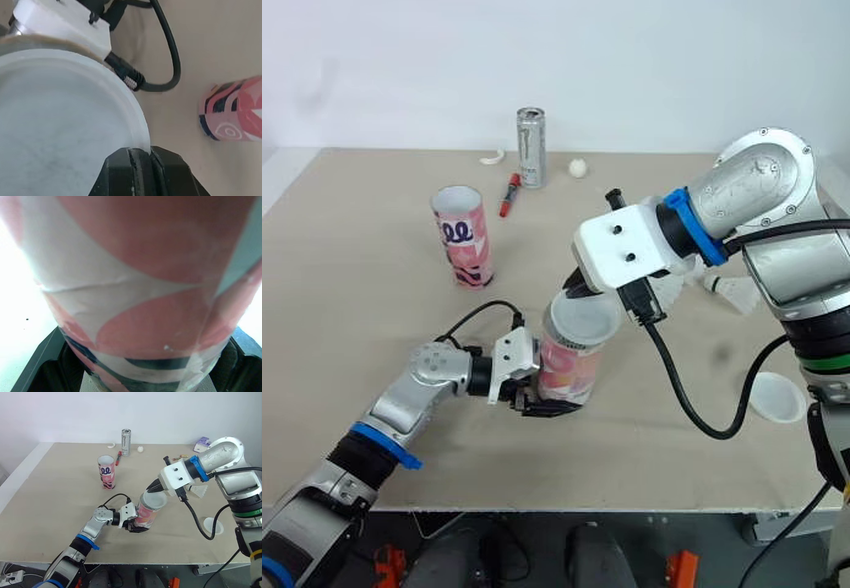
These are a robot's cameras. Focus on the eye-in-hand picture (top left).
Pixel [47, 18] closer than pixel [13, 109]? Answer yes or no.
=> No
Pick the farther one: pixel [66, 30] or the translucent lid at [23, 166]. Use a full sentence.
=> Between pixel [66, 30] and the translucent lid at [23, 166], the object deeper in the scene is pixel [66, 30].
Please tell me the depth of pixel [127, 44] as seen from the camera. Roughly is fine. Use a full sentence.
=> As far as I can tell, pixel [127, 44] is 29cm from the camera.
